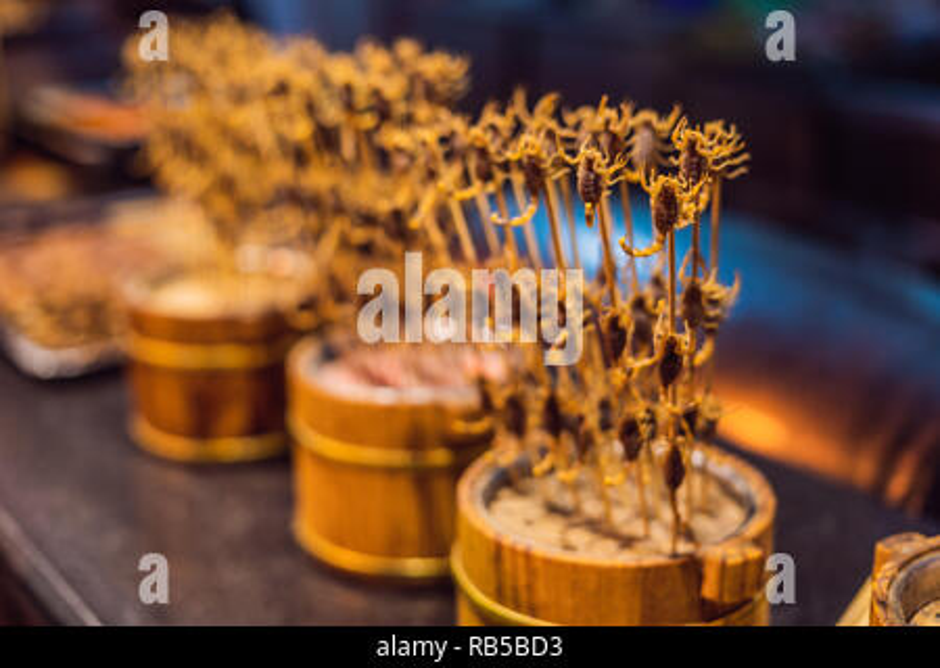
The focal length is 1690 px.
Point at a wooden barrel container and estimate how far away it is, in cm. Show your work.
Pixel: (611, 583)
Opposite edges: (452, 566), (761, 566)
Size in the image = 761 - 452 = 309 px
Real size ~ 17.3 cm
Depth = focal length * real size / size in the image = 1690 * 17.3 / 309 = 94.6 cm
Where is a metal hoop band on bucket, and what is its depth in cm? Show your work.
Pixel: (527, 621)
Opposite edges: (460, 591), (765, 621)
Size in the image = sqrt((765 - 460)**2 + (621 - 591)**2) = 306 px
Real size ~ 17.7 cm
Depth = focal length * real size / size in the image = 1690 * 17.7 / 306 = 97.8 cm
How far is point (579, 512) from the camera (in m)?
1.02
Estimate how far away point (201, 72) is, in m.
1.34
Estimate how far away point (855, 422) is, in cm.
137.2
